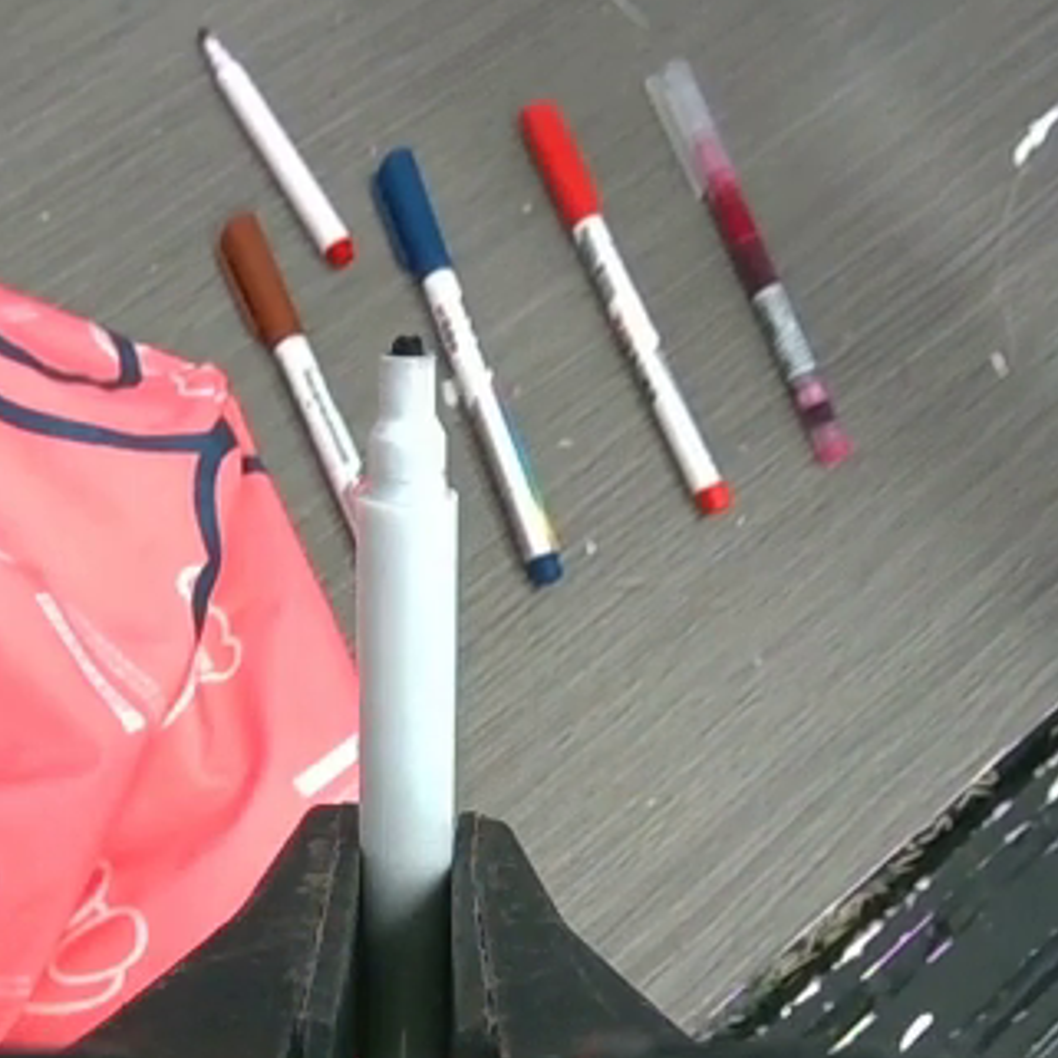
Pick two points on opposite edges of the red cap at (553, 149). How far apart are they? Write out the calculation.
True size ≈ 4.1 cm
Endpoints: (532, 103), (585, 216)
Apparent size = √((585 − 532)² + (216 − 103)²) = 125 px
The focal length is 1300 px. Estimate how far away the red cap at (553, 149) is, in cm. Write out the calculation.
Distance from the camera = focal length × true size ÷ apparent size = 1300 × 4.1 ÷ 125 = 42.6 cm
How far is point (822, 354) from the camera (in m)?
0.41
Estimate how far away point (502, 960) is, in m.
0.10
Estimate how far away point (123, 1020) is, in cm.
8.8
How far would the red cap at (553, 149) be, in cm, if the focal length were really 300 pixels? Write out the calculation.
Distance from the camera = focal length × true size ÷ apparent size = 300 × 4.1 ÷ 125 = 9.8 cm
